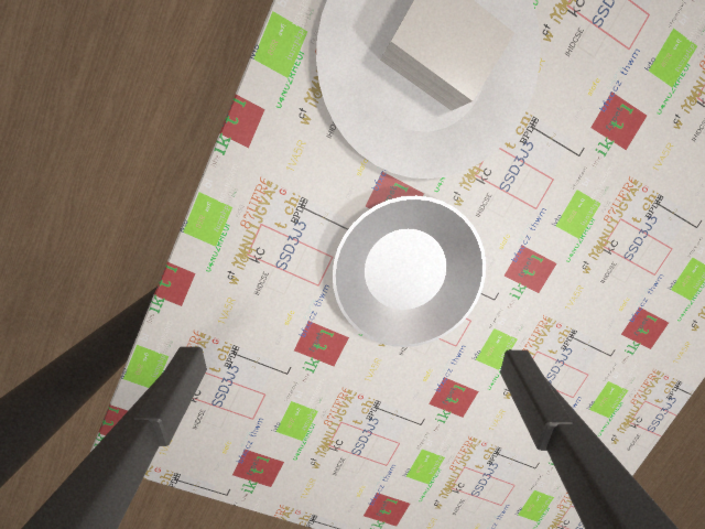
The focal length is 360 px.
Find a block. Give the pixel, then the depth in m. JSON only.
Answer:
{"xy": [447, 49], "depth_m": 0.282}

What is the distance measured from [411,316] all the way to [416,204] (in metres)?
0.117

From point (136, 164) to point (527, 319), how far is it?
105.7 cm

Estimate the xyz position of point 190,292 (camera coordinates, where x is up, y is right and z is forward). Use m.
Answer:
(-0.028, -0.159, 0.358)

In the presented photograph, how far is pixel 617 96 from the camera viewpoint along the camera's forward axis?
14.01 inches

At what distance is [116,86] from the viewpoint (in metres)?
0.964

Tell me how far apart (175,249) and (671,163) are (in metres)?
0.508

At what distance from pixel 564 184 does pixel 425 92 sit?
172mm

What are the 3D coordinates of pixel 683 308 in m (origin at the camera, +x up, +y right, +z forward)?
(-0.050, 0.382, 0.422)

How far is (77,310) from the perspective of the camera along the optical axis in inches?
42.99

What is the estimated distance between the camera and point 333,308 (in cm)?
37.7

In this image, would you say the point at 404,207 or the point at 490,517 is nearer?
the point at 404,207

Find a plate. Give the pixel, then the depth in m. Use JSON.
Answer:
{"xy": [409, 271], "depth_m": 0.372}

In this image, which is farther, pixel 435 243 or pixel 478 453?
pixel 478 453

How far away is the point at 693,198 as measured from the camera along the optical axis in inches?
15.36

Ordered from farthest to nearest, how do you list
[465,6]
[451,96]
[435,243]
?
[435,243]
[451,96]
[465,6]

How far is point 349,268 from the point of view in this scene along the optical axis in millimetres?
355

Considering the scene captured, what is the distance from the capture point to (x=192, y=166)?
40.57 inches

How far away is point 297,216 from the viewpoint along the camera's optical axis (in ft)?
1.153
